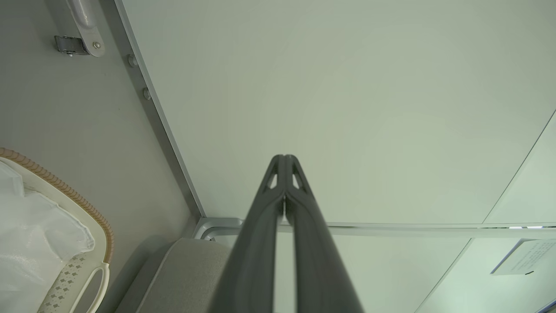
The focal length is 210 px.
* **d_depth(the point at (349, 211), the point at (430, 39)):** 34 cm
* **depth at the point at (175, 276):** 57 cm
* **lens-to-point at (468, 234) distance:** 72 cm
